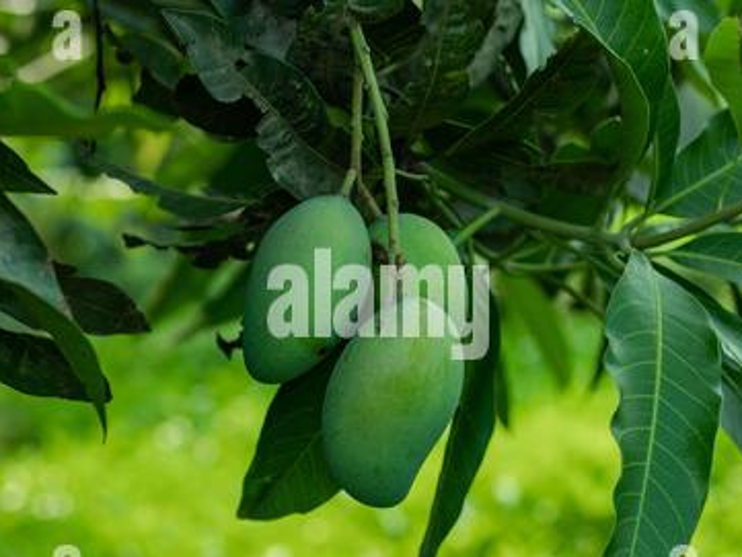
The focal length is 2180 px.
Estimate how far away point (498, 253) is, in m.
1.451
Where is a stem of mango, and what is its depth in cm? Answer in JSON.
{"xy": [381, 138], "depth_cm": 111.8}
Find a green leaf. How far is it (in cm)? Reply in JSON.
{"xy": [656, 426], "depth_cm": 115.8}
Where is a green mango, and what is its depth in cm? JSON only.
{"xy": [389, 407], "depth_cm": 107.1}
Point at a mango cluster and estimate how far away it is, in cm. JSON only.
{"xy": [366, 368], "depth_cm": 106.8}
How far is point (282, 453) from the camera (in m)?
1.295
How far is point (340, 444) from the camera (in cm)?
108.1
